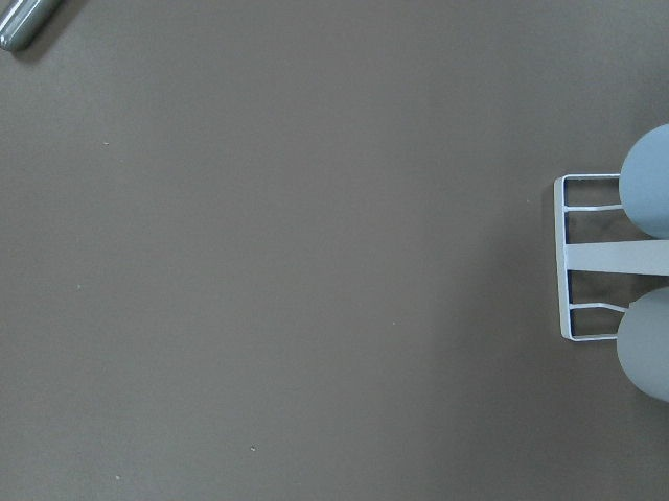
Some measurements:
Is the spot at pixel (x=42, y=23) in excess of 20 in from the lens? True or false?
false
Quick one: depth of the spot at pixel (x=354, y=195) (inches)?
15.4
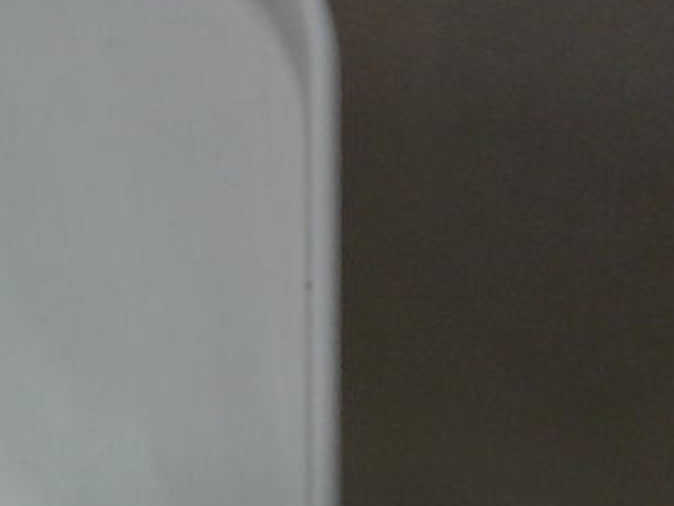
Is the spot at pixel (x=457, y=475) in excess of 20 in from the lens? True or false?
false
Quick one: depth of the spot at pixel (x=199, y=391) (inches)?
7.2
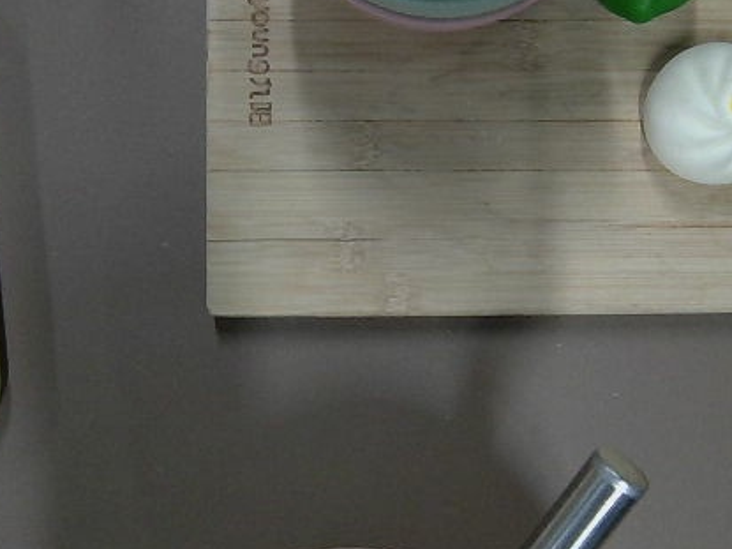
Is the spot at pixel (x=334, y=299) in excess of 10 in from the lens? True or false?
true
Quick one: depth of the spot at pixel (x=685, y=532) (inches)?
14.7
